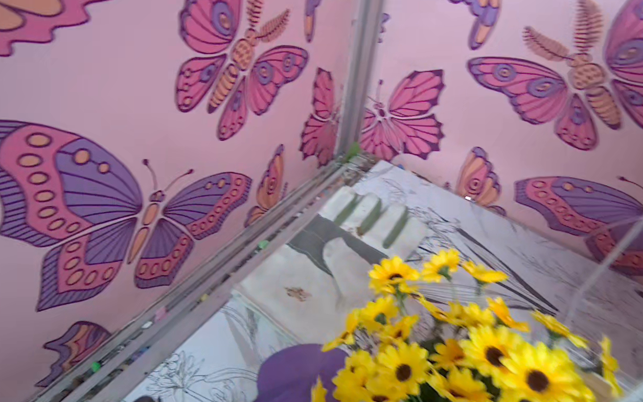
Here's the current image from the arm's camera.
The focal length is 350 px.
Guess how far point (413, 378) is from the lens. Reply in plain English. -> By my estimate, point (413, 378) is 21.5 cm from the camera.
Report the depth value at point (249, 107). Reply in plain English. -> The photo places point (249, 107) at a depth of 44.4 cm.
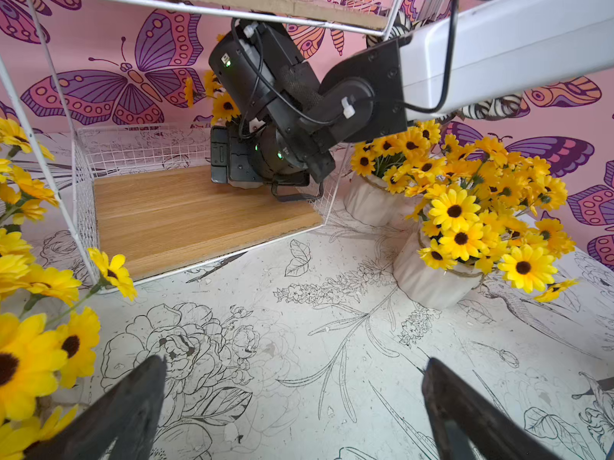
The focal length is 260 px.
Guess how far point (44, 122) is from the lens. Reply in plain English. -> By my estimate, point (44, 122) is 43.9 cm from the camera.
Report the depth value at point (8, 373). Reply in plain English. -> The photo places point (8, 373) at a depth of 9.1 cm.
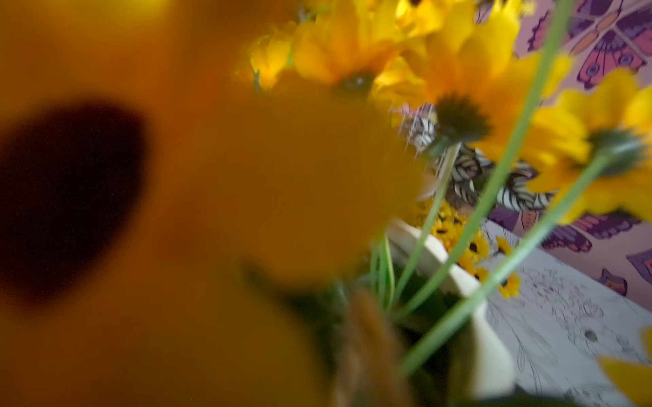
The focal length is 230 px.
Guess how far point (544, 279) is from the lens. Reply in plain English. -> By my estimate, point (544, 279) is 46.0 cm from the camera.
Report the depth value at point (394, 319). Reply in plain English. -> The photo places point (394, 319) at a depth of 6.7 cm.
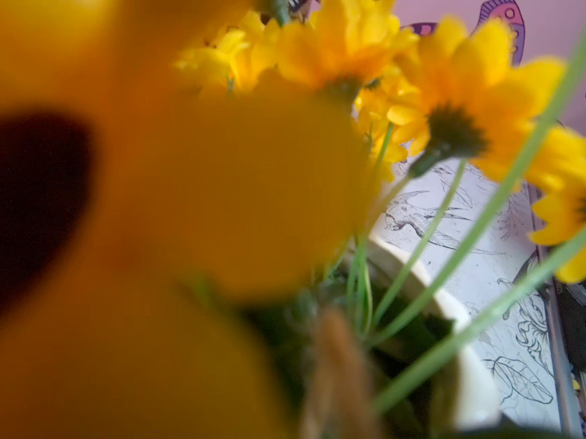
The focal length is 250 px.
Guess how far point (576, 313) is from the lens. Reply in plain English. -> By my estimate, point (576, 313) is 25.0 cm from the camera.
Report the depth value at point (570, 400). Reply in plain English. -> The photo places point (570, 400) at a depth of 20.1 cm.
